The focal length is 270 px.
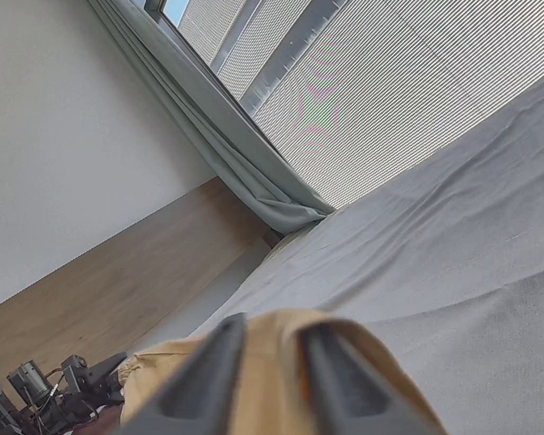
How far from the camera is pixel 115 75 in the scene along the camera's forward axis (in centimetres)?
134.2

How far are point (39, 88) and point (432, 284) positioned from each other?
5.792 ft

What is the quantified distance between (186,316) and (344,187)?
0.844 meters

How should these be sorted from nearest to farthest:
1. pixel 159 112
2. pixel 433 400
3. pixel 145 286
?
pixel 433 400, pixel 145 286, pixel 159 112

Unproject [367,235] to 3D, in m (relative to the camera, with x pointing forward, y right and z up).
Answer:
(0.663, 0.232, -0.047)

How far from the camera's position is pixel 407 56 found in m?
0.778

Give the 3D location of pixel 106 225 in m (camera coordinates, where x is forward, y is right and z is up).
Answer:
(1.066, -0.694, -0.052)

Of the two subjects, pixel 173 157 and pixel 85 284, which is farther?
pixel 173 157

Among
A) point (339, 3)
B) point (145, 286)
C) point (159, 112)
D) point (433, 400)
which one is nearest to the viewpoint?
point (433, 400)

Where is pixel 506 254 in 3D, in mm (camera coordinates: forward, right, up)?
(256, 261, -51)

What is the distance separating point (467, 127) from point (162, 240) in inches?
49.39

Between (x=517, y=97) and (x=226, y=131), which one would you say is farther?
(x=226, y=131)

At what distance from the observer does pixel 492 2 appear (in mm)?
542

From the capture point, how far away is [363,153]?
1049 mm

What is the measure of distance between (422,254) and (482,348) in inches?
8.67

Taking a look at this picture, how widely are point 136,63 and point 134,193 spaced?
79.9 centimetres

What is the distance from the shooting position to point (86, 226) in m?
1.018

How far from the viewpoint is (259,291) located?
0.887 m

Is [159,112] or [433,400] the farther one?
[159,112]

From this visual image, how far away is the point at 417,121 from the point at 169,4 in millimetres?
1536

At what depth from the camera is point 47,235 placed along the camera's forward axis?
0.917 metres

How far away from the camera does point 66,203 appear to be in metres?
1.001

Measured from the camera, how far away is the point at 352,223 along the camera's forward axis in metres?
0.840
